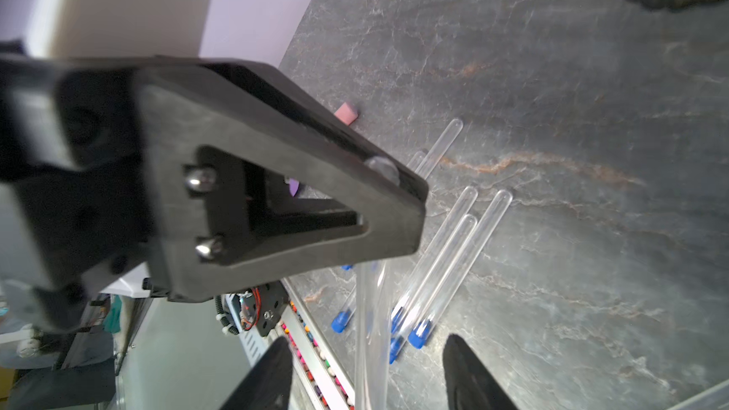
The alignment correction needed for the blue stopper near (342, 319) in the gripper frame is 2.9 cm left and 18.0 cm down.
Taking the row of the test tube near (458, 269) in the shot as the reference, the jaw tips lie below it.
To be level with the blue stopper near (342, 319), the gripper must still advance 17.1 cm.
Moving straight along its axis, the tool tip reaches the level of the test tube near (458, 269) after 15.1 cm.
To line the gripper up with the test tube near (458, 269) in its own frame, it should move 8.6 cm right and 9.4 cm down.
